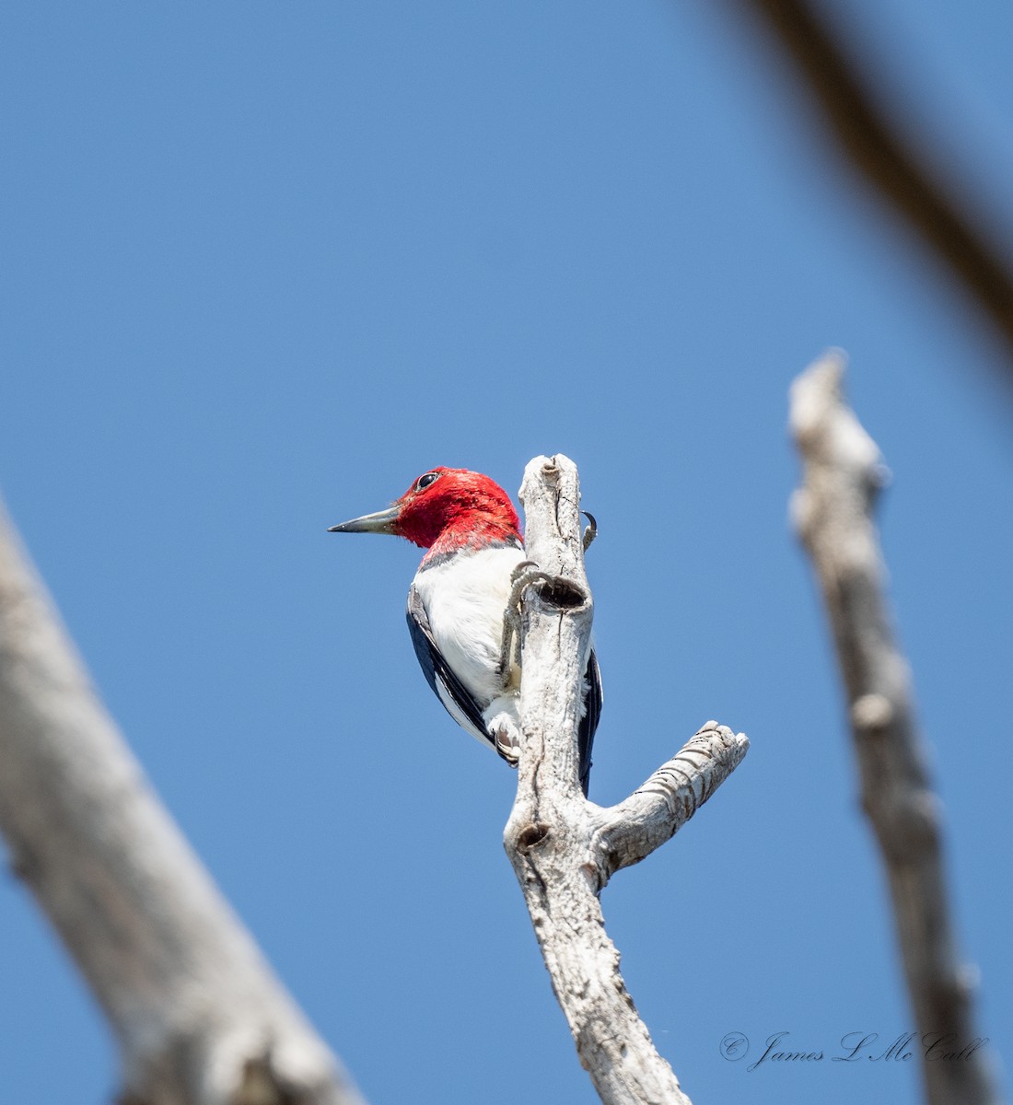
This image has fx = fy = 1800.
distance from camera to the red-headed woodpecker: 816mm.
